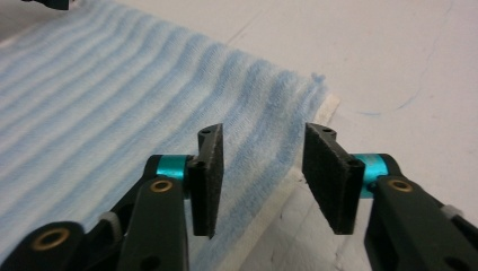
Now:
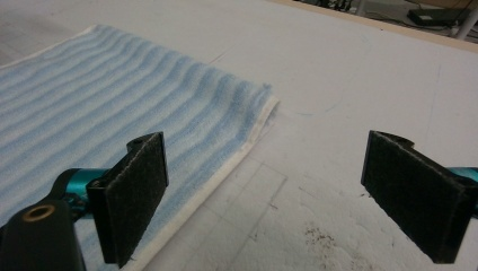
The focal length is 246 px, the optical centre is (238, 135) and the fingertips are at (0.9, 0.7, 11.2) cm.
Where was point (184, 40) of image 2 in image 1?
[194, 10]
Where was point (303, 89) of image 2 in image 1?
[366, 77]
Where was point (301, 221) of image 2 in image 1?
out of view
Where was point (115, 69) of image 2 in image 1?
[107, 57]
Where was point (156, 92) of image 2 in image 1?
[161, 89]
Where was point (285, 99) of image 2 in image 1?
[340, 92]
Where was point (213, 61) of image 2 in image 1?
[234, 38]
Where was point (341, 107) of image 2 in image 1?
[421, 102]
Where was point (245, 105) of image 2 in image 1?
[289, 109]
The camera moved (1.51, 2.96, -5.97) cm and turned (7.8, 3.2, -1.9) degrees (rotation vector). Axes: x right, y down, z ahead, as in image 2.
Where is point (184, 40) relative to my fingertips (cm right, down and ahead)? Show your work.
Same point in image 1: (194, 10)
Lens distortion: small
With the camera's turn undone = (194, 10) rotated by (-7.8, -3.2, 1.9) degrees = (186, 47)
Shift in y = 47 - 40 = 7 px, too small to triangulate
Depth by eye: about 29.6 cm
Right of the camera = (x - centre x) * depth / focal length = (184 - 238) * 29.6 / 246 = -6.5 cm
Down from the camera = (y - centre y) * depth / focal length = (40 - 135) * 29.6 / 246 = -11.4 cm
From the fingertips = (right, down, depth) - fingertips = (-6.5, -11.4, 29.6) - (0.9, 0.7, 11.2) = (-7.4, -12.1, 18.4) cm
Between the fingers? no
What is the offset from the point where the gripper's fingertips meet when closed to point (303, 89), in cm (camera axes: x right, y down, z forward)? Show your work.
Same point in image 1: (366, 77)
Lens distortion: small
With the camera's turn undone = (366, 77) rotated by (-7.8, -3.2, 1.9) degrees = (348, 116)
Shift in x = 348 - 303 = 45 px
Pixels from centre = 348 - 238 = 110 px
Depth = (focal length * move right - pixels from centre * move ahead) / shift = (246 * 1.51 - 110 * (-5.97)) / 45 = (371.46 - (-656.7)) / 45 = 1028.16 / 45 = 22.8 cm
Right of the camera = (x - centre x) * depth / focal length = (303 - 238) * 22.8 / 246 = 6.0 cm
Down from the camera = (y - centre y) * depth / focal length = (89 - 135) * 22.8 / 246 = -4.3 cm
From the fingertips = (right, down, depth) - fingertips = (6.0, -4.3, 22.8) - (0.9, 0.7, 11.2) = (5.1, -5.0, 11.6) cm
Between the fingers? no
